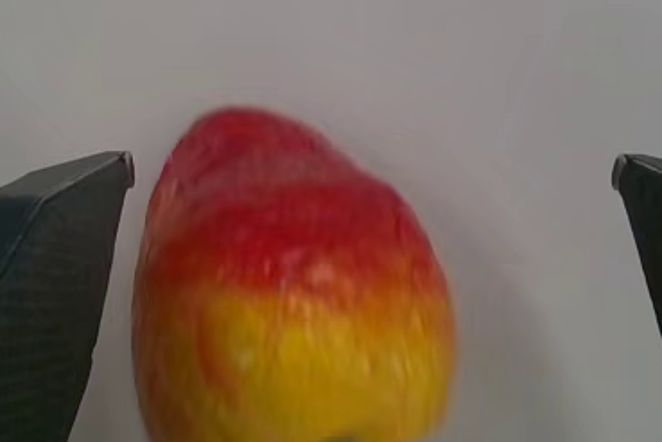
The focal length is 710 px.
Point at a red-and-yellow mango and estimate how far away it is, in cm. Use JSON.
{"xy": [287, 311], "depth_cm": 9.1}
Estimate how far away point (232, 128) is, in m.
0.132
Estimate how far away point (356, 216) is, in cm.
10.5
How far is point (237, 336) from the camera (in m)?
0.090
